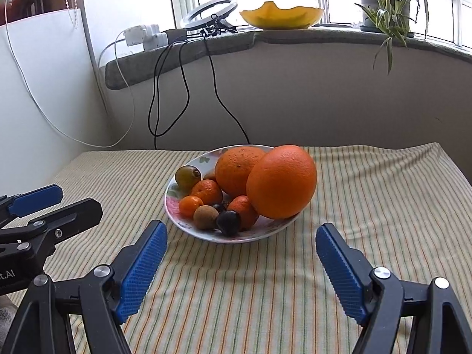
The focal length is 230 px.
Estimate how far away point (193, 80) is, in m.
0.495
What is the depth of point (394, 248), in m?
0.195
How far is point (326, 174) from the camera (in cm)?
31.8
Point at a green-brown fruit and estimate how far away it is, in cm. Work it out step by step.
Location: (187, 176)
Opposite edges: (178, 188), (194, 167)
Span in pixels = √((194 − 178)² + (188 − 167)²) = 26 px
Actual span ≈ 3.3 cm
Depth = focal length × actual span ÷ span in pixels = 230 × 3.3 ÷ 26 = 29.2 cm
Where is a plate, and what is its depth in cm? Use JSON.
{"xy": [263, 229], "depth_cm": 22.8}
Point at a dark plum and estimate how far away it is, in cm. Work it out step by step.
Location: (229, 222)
Opposite edges: (216, 223), (240, 223)
Span in pixels = 240 − 216 = 24 px
Actual span ≈ 2.3 cm
Depth = focal length × actual span ÷ span in pixels = 230 × 2.3 ÷ 24 = 22.0 cm
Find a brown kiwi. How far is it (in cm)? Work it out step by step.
Location: (205, 217)
Opposite edges: (193, 215), (216, 220)
Span in pixels = √((216 − 193)² + (220 − 215)²) = 24 px
Actual span ≈ 2.4 cm
Depth = focal length × actual span ÷ span in pixels = 230 × 2.4 ÷ 24 = 23.0 cm
